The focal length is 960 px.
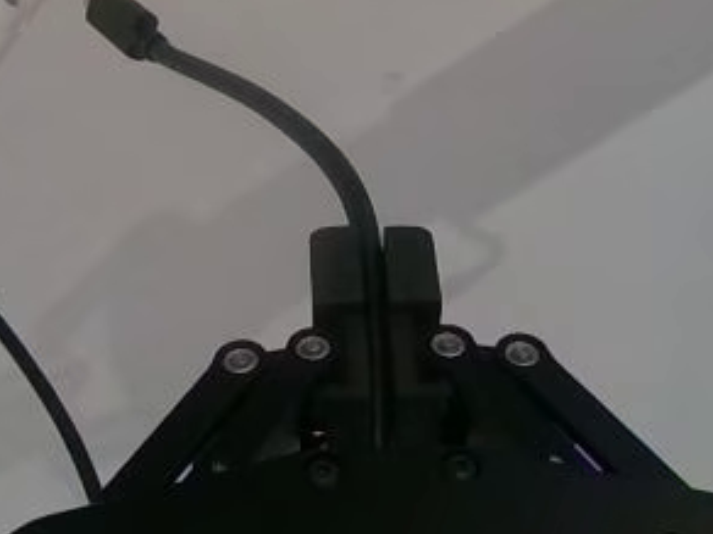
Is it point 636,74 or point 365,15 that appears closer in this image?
point 636,74

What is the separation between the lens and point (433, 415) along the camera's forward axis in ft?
0.49

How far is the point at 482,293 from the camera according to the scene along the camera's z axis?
11.25 inches

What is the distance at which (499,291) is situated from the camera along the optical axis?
0.28 m

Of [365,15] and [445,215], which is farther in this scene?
[365,15]

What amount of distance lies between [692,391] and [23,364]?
0.23 meters

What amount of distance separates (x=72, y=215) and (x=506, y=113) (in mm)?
180

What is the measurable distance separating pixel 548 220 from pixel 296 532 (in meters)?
0.20

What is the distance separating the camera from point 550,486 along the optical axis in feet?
0.38

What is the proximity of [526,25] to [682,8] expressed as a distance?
0.180 ft

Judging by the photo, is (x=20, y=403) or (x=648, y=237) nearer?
(x=648, y=237)

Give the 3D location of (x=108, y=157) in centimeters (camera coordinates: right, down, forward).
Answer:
(-10.3, -4.6, 39.7)

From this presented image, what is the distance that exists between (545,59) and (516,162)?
4.7 centimetres

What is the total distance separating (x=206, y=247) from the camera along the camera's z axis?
34.2 cm

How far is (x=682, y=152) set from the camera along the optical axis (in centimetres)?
29.0

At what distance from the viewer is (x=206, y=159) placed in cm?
36.9

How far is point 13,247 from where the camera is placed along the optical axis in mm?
398

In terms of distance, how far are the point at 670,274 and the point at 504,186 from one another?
0.06 m

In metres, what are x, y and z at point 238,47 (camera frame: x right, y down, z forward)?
(-0.051, -0.094, 0.403)

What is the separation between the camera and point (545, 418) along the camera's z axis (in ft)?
0.47

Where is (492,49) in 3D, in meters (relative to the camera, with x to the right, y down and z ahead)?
(0.049, -0.079, 0.345)
